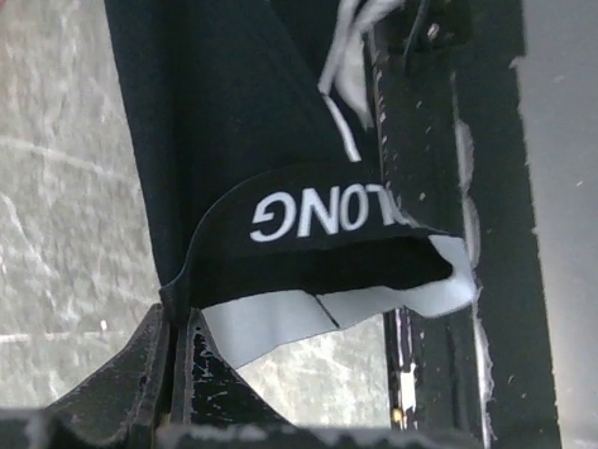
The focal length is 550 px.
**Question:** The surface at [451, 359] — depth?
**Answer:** around 47.5 cm

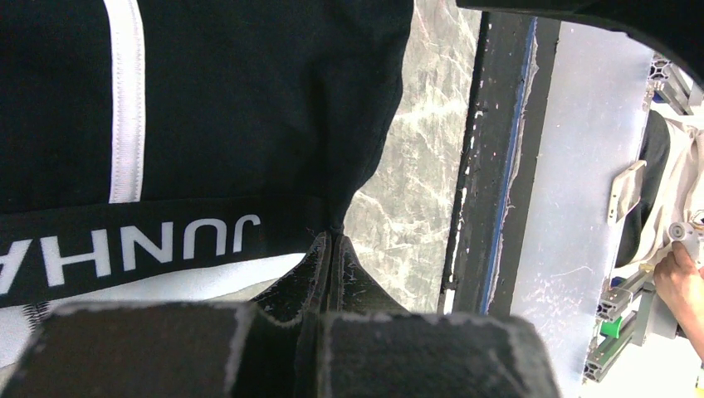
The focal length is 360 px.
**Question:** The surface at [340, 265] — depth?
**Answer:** around 10.6 cm

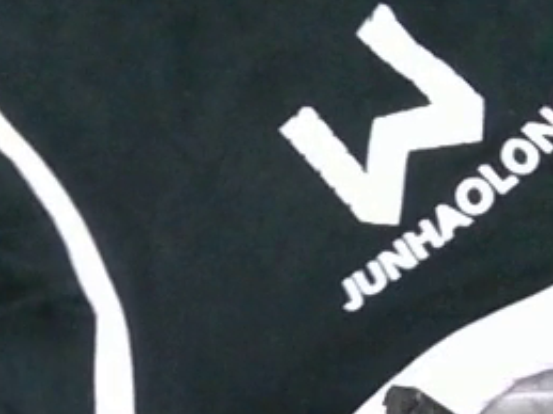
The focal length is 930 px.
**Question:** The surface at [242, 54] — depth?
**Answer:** around 19.0 cm

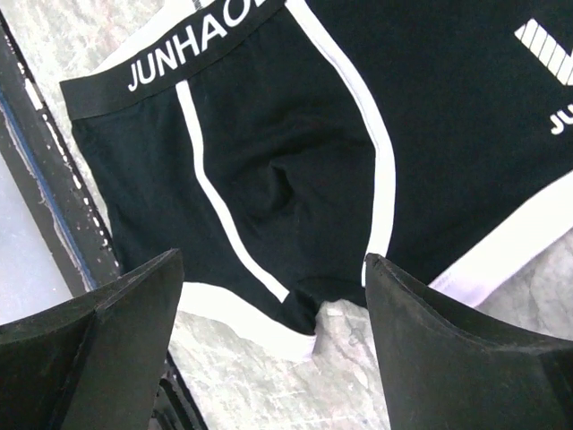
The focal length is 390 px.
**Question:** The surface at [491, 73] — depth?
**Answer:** around 14.3 cm

